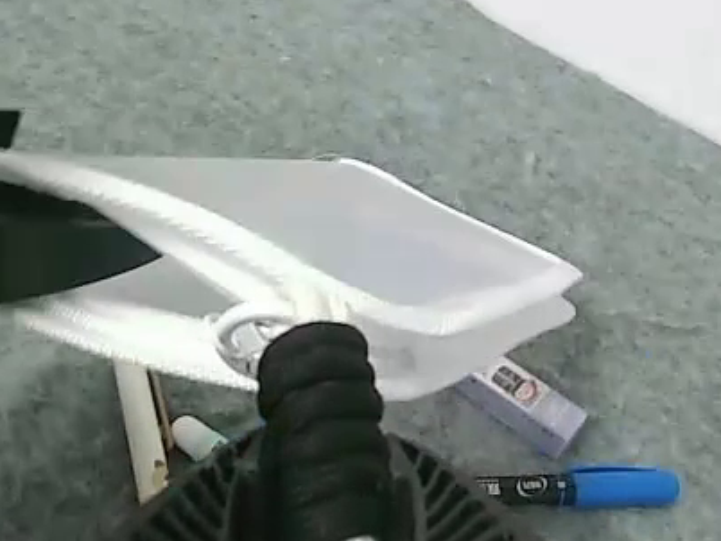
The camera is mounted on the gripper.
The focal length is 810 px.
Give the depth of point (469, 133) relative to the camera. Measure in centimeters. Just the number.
45.9

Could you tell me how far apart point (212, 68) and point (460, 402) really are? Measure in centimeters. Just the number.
24.5

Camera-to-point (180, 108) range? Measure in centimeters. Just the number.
44.0

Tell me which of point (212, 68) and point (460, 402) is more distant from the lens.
point (212, 68)

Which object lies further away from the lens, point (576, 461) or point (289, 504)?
point (576, 461)

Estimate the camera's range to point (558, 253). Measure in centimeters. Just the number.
40.9

